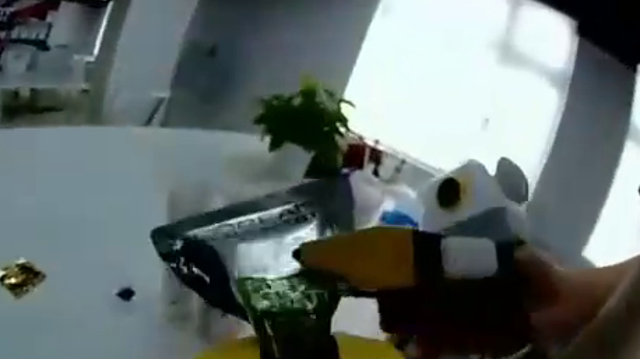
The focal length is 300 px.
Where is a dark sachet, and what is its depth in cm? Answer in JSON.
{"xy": [239, 243], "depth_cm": 13.9}
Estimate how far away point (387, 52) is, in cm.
213.9
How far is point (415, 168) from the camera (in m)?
2.14
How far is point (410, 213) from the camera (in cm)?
88.2
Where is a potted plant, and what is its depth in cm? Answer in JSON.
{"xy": [309, 123], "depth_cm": 101.1}
